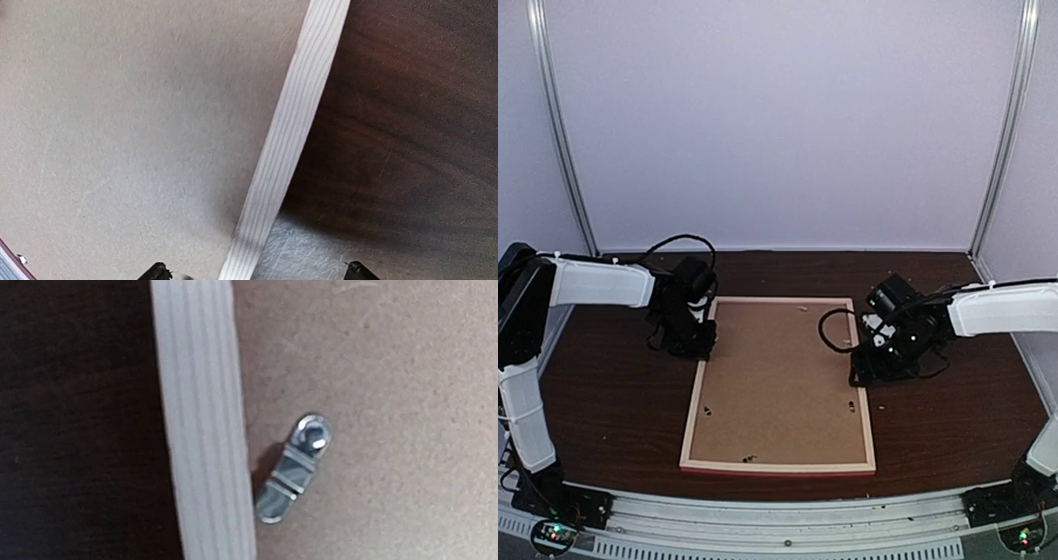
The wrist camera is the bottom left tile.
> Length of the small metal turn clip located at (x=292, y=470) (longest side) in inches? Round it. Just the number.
1
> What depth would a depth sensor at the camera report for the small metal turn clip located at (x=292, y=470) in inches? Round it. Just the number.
3
